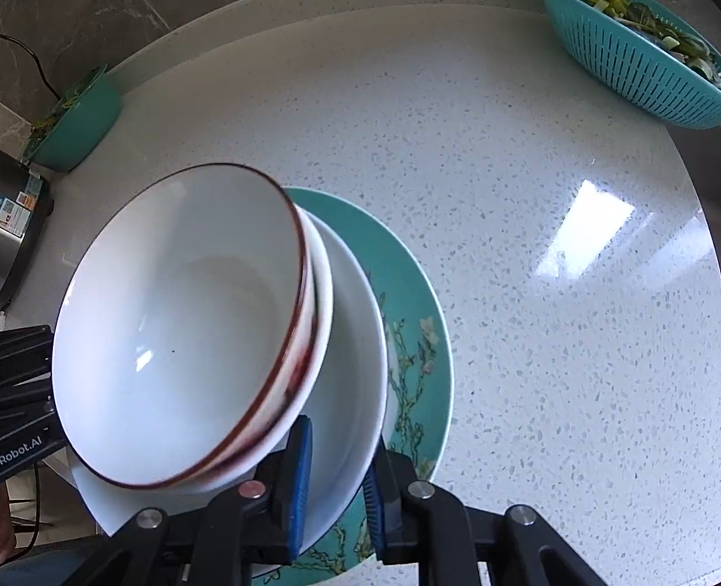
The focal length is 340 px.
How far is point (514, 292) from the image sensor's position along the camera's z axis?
0.18 metres

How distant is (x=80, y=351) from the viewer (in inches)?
4.34

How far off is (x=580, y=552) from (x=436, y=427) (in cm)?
13.4

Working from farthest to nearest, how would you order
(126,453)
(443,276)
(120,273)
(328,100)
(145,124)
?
(145,124) > (328,100) > (443,276) > (120,273) > (126,453)

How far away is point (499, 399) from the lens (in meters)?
0.16

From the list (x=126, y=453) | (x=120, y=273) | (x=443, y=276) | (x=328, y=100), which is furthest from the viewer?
(x=328, y=100)

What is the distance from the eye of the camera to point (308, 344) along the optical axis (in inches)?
3.72

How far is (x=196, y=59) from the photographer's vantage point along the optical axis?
388 mm

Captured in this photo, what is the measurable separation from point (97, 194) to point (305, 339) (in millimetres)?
422

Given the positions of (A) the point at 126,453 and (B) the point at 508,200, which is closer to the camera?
(A) the point at 126,453

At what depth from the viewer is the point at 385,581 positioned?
13.8 centimetres

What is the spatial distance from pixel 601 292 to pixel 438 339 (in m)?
0.12

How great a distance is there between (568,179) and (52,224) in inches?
24.88

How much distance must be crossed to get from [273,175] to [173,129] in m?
0.19

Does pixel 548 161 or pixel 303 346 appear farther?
pixel 548 161

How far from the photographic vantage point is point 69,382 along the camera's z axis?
100mm

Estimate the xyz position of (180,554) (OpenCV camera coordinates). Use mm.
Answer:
(-40, 57, 51)

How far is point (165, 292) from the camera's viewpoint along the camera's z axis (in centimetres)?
13.0

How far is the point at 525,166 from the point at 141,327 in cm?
25.0

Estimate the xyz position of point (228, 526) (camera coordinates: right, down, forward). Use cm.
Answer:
(-2.7, 4.9, 5.5)

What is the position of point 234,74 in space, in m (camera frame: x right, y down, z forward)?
(-0.143, -0.274, 0.332)

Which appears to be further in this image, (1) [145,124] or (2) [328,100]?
(1) [145,124]

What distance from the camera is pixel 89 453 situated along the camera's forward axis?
8.2cm
